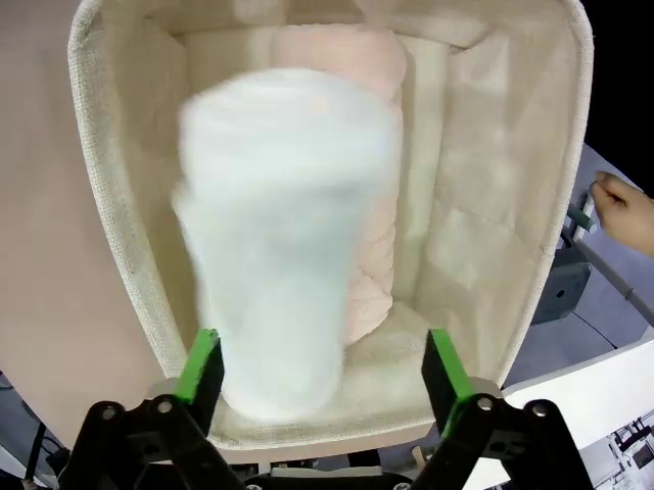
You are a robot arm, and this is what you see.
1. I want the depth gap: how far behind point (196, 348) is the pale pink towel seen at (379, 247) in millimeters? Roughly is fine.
115 millimetres.
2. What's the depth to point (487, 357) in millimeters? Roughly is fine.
245 millimetres.
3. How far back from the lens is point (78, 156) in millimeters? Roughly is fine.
223 millimetres.
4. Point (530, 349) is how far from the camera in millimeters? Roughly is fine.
1729 millimetres.
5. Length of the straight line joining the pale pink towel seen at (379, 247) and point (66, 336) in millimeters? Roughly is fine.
322 millimetres.
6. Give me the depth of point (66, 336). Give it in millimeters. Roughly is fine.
311 millimetres.
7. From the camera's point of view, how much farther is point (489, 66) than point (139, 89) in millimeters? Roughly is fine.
48 millimetres.
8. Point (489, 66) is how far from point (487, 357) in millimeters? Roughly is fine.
198 millimetres.
